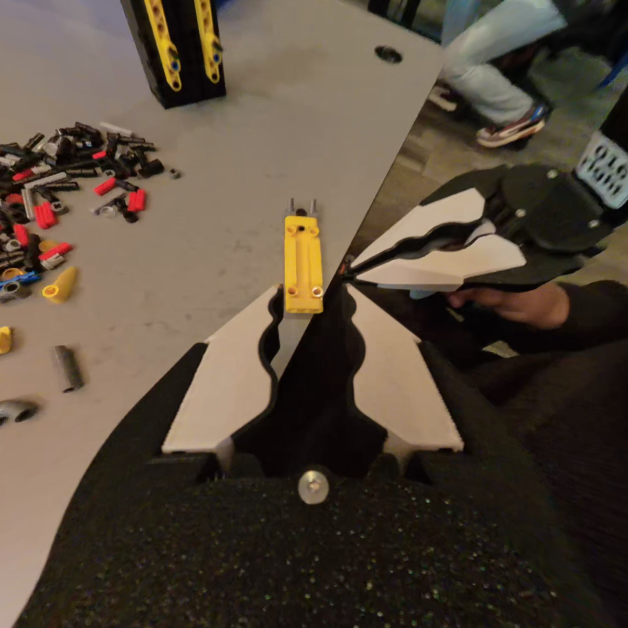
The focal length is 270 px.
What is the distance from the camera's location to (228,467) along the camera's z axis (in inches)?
2.59

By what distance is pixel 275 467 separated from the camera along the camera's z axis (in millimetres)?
143

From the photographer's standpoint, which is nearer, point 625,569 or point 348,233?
point 625,569

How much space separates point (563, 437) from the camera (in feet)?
0.478

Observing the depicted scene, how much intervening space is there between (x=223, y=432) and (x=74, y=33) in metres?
0.379

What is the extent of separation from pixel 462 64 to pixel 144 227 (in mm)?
1745

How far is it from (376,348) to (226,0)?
0.437m

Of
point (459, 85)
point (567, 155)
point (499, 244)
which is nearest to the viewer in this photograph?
point (499, 244)

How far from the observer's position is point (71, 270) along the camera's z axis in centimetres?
15.8

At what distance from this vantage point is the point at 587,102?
1.906 m

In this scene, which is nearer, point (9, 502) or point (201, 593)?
point (201, 593)

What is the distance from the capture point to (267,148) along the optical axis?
22.7 centimetres

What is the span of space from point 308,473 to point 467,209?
0.627 feet

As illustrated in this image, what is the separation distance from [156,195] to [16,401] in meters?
0.143

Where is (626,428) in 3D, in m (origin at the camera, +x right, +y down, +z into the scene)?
(0.164, 0.060, 0.140)

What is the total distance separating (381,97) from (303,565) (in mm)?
364

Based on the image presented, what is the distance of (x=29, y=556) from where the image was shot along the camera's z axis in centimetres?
11.2

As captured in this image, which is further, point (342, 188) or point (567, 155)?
point (567, 155)

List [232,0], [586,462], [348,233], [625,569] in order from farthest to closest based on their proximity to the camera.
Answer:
1. [232,0]
2. [348,233]
3. [586,462]
4. [625,569]

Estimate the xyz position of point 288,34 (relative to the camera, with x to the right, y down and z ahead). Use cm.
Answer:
(-2.8, -30.8, 29.9)

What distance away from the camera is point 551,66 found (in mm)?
2036

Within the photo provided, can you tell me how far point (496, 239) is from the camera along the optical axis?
6.68 inches

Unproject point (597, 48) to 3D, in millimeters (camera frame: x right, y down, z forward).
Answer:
(1301, -1215, 1237)
